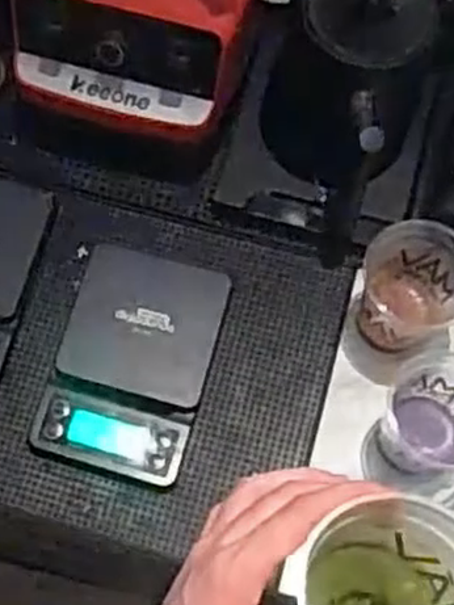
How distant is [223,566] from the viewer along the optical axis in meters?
0.401

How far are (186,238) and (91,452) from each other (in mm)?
204

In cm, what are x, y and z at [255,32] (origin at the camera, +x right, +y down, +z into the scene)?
(2.4, -24.8, 84.5)

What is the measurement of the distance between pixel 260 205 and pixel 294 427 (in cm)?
19.7

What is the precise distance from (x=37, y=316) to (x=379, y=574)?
1.299 feet

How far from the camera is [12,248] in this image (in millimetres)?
761

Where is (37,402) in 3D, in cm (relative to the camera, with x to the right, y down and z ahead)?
(-16.0, 8.4, 73.1)

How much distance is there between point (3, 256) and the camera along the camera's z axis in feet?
2.483

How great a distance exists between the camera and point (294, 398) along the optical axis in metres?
0.761

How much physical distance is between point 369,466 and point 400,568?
0.290 m

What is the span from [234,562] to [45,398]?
369 millimetres

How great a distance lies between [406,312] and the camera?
2.552 feet

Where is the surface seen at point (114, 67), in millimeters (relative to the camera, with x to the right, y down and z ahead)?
(-93, -192, 736)

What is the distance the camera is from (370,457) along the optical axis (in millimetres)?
752

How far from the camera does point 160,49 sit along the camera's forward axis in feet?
2.371

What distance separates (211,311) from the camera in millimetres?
751

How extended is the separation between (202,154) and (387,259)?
19.1cm

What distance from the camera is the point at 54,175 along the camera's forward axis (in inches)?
31.11
